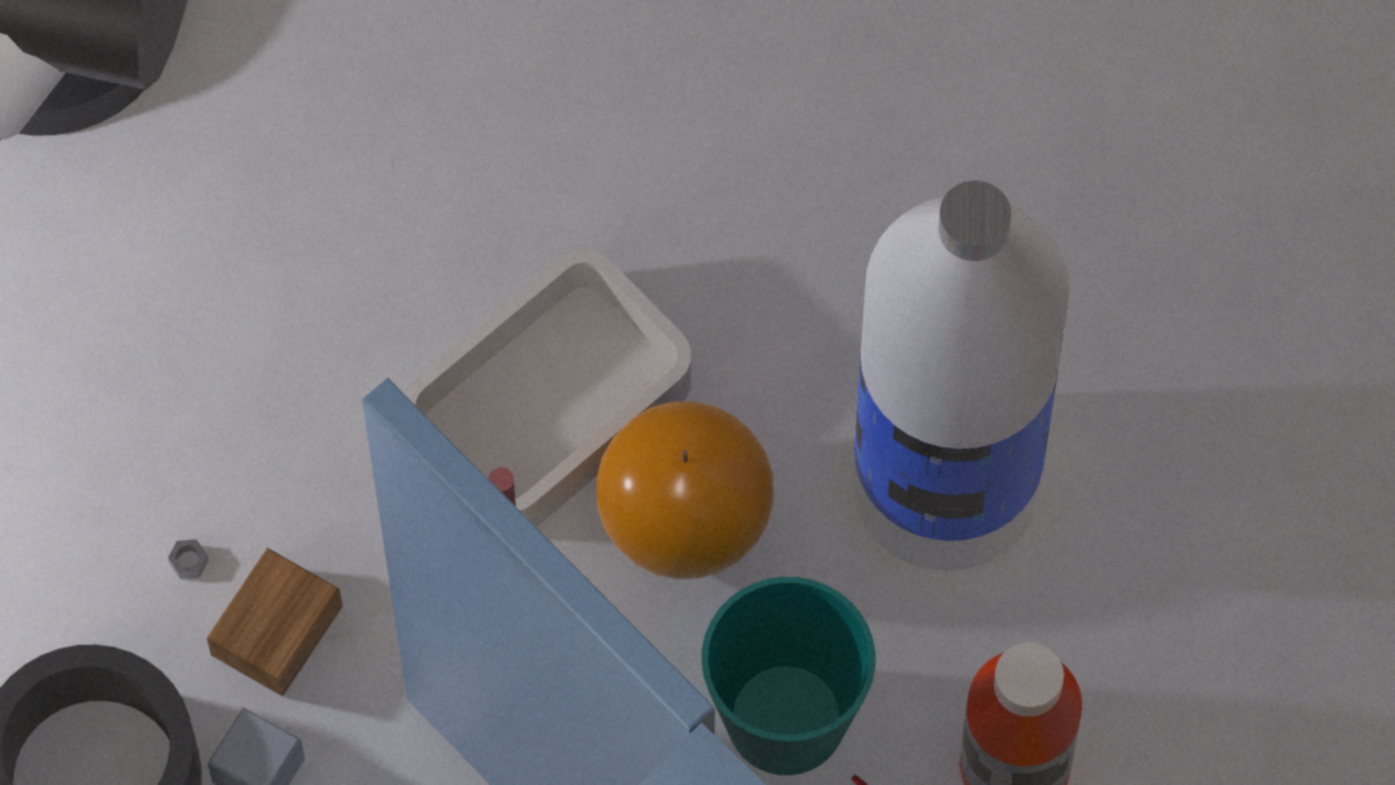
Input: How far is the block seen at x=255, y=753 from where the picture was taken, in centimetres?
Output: 255 cm
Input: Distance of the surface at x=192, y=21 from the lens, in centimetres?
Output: 273 cm
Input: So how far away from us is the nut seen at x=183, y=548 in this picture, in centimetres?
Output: 262 cm
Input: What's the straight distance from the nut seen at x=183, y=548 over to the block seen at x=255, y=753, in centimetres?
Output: 12 cm
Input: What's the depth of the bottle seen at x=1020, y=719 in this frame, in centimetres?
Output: 248 cm
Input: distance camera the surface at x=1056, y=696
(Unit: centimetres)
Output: 247 cm
